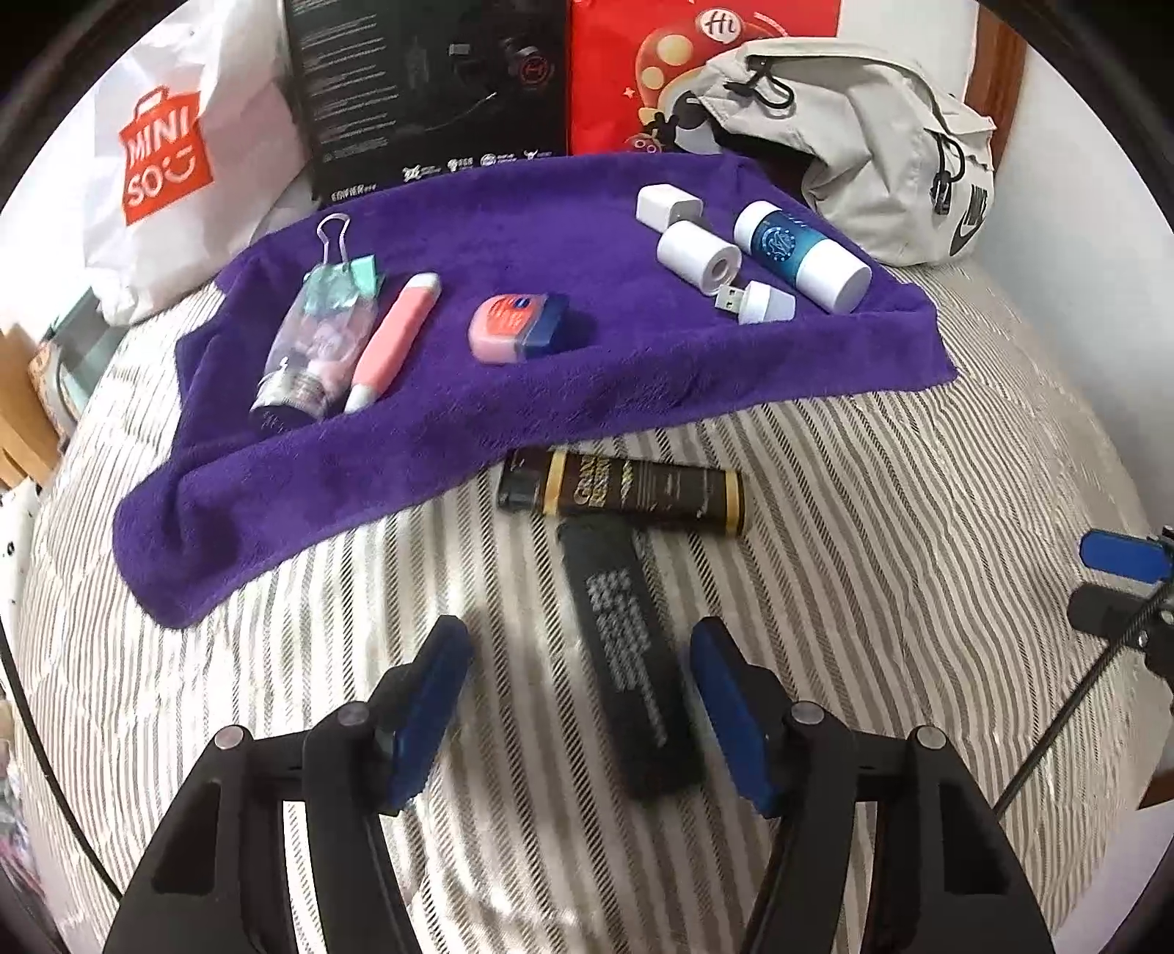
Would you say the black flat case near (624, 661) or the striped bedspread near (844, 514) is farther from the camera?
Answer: striped bedspread
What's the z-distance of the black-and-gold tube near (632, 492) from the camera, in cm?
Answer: 13.6
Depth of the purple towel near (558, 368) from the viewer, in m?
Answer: 0.125
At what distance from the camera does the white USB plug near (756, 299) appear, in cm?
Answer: 16.7
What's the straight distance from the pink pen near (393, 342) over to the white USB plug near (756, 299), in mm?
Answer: 153
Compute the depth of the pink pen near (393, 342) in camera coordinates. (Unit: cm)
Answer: 16.4
